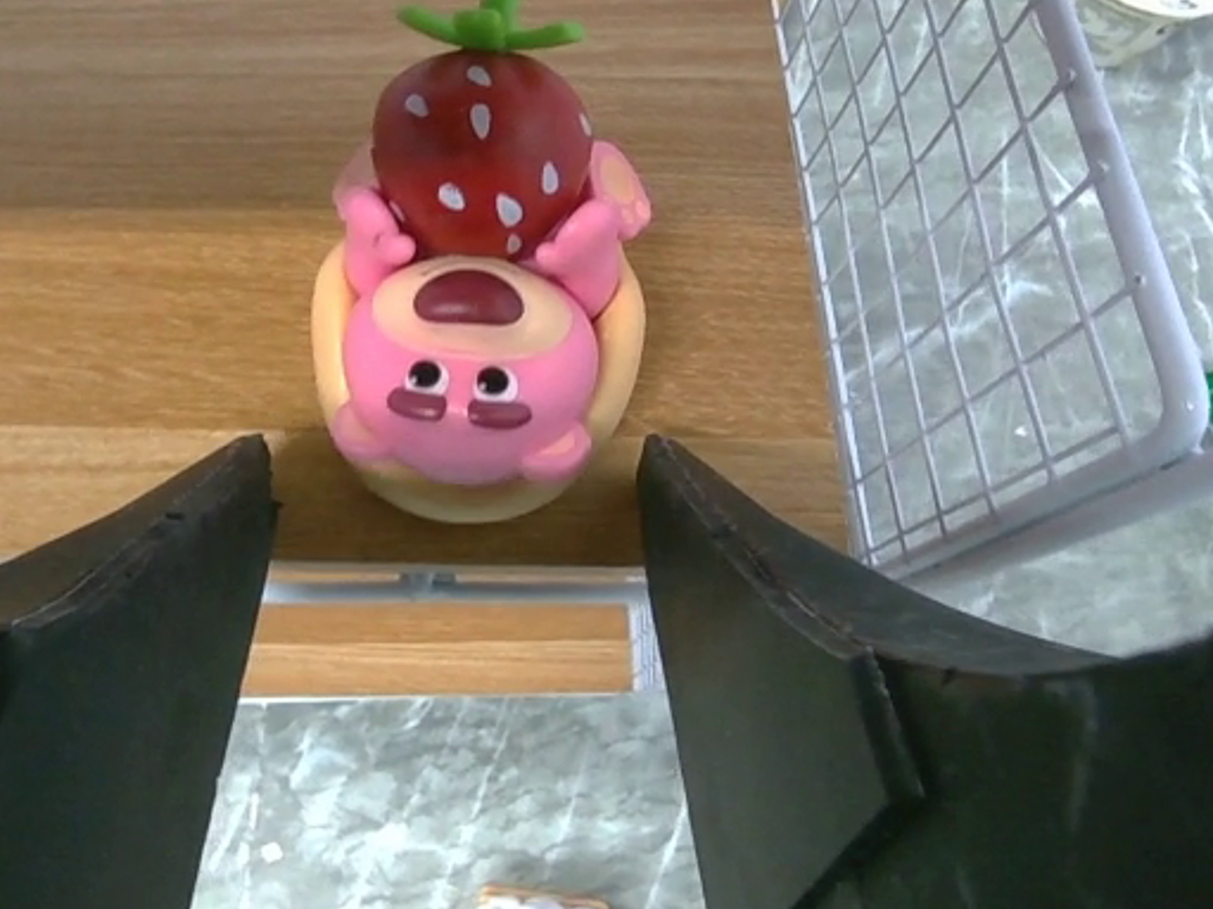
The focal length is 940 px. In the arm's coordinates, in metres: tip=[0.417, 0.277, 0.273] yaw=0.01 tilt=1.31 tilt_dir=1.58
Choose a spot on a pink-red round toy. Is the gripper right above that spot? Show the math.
Pink-red round toy: pixel (480, 314)
Spot straight below the gripper: (452, 462)
Error right in the image ≈ 0.005 m
Error up in the image ≈ 0.010 m
Image right, in the arm's axes = (cos(yaw), sin(yaw)) = (cos(0.01), sin(0.01)) = (1.000, 0.010)
Image up, in the arm's axes = (-sin(yaw), cos(yaw)) = (-0.010, 1.000)
Move = error right * image right + error up * image up = 0.005 * (1.000, 0.010) + 0.010 * (-0.010, 1.000) = (0.005, 0.010) m
New position = tip + move = (0.417, 0.277) + (0.005, 0.010) = (0.422, 0.287) m
Length of the move = sqrt(0.005^2 + 0.010^2) = 0.011 m
Lined up (within 0.02 m)? 0.011 < 0.02, so yes
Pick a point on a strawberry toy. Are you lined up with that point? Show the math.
Strawberry toy: pixel (480, 126)
Spot straight below the gripper: (452, 462)
Error right in the image ≈ 0.005 m
Error up in the image ≈ 0.029 m
Image right, in the arm's axes = (cos(yaw), sin(yaw)) = (cos(0.01), sin(0.01)) = (1.000, 0.010)
Image up, in the arm's axes = (-sin(yaw), cos(yaw)) = (-0.010, 1.000)
Move = error right * image right + error up * image up = 0.005 * (1.000, 0.010) + 0.029 * (-0.010, 1.000) = (0.005, 0.029) m
New position = tip + move = (0.417, 0.277) + (0.005, 0.029) = (0.422, 0.306) m
Length of the move = sqrt(0.005^2 + 0.029^2) = 0.029 m
Lined up (within 0.02 m)? 0.029 >= 0.02, so no
